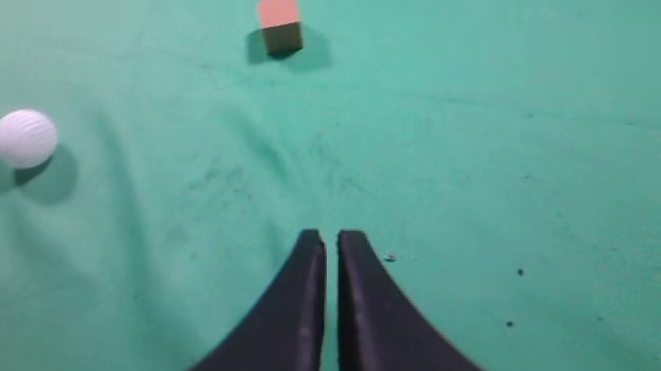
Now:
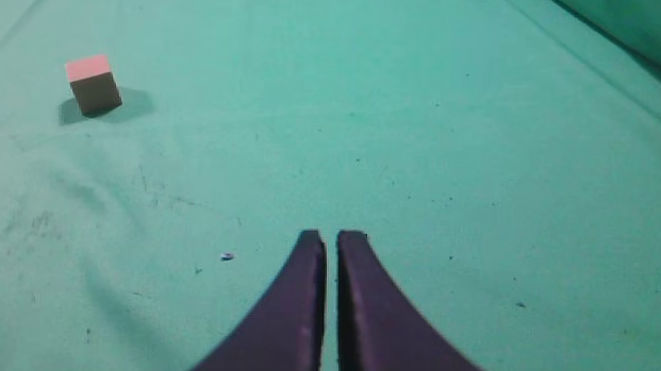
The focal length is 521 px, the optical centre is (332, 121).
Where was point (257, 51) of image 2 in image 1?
[436, 1]
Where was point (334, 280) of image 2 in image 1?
on the gripper
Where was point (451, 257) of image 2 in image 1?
[603, 322]
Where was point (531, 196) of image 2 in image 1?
out of view
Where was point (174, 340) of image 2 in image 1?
hidden
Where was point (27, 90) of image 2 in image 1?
[215, 12]
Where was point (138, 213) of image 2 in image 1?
[315, 187]
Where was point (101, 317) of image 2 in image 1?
hidden
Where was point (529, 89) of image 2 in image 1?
out of view
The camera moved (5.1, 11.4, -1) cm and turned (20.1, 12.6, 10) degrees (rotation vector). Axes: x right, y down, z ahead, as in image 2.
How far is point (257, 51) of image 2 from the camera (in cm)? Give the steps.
Same point in image 1: (436, 1)
Lens distortion: small
Without the rotation = (436, 1) rotated by (-20.1, -12.6, -10) degrees = (313, 181)
Disparity in y = 181 - 51 = 130 px
Pixels from centre = 181 - 121 = 60 px
Depth = (focal length * move down - pixels from centre * move ahead) / disparity = (521 * 11.4 - 60 * (-1)) / 130 = (5939.4 - (-60)) / 130 = 5999.4 / 130 = 46.1 cm
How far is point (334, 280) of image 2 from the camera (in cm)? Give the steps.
Same point in image 1: it moves with the camera, so can't triangulate
Depth: about 10.2 cm
